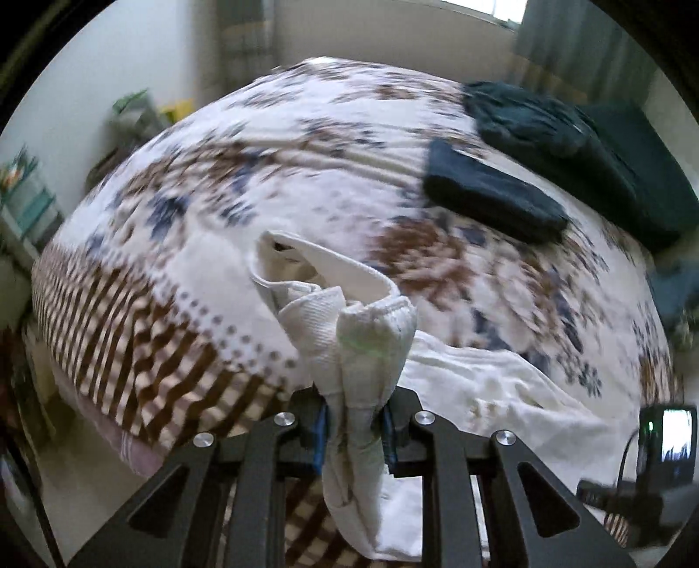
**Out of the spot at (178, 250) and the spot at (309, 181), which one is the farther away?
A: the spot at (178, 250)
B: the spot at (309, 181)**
B: the spot at (309, 181)

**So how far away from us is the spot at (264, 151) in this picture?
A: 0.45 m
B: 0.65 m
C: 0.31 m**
A: 0.45 m

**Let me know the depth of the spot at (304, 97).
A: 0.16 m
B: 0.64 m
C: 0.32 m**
B: 0.64 m

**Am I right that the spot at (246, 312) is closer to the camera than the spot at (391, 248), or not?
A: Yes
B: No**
A: Yes

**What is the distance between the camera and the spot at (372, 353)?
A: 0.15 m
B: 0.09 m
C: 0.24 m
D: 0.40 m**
B: 0.09 m

